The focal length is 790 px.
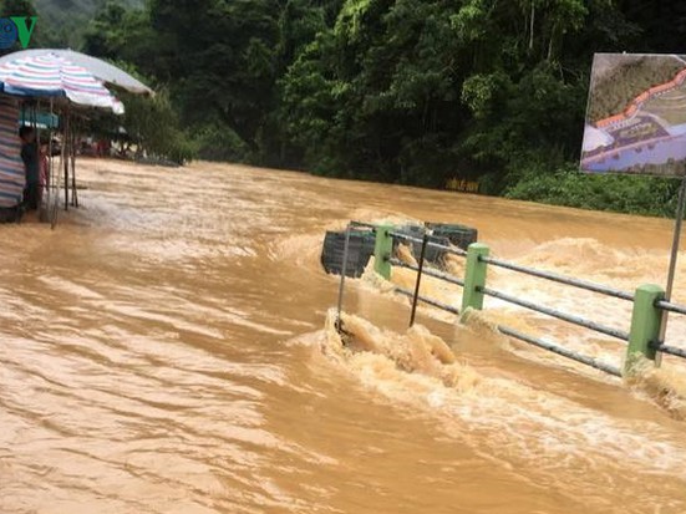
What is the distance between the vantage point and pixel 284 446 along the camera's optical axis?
174 inches

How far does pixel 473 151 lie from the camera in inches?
1277

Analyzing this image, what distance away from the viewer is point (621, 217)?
2304 cm

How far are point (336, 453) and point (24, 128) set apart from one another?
10.4m

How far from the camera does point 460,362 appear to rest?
21.6ft

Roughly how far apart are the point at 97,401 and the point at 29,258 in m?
5.56

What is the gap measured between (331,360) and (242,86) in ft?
156

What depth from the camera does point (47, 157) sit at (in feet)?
49.0

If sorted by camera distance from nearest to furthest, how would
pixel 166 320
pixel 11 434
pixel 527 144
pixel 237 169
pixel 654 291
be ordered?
pixel 11 434 < pixel 654 291 < pixel 166 320 < pixel 527 144 < pixel 237 169

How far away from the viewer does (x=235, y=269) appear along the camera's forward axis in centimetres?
1053

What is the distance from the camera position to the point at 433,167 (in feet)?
115

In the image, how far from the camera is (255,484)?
12.7ft

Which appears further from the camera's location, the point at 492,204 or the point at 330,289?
the point at 492,204

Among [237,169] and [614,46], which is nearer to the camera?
[614,46]

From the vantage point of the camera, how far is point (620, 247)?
621 inches

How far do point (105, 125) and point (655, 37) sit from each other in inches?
933

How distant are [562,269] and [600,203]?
13.3 metres

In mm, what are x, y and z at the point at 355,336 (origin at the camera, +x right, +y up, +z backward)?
(106, -676, -6671)

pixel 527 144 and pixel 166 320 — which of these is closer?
pixel 166 320

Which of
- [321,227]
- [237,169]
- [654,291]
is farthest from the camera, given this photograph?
[237,169]

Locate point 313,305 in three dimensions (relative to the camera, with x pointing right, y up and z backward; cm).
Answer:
(-33, -53, -861)

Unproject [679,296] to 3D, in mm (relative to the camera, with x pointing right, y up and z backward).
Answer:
(5020, -595, -11691)

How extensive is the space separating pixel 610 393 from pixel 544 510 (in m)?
2.55
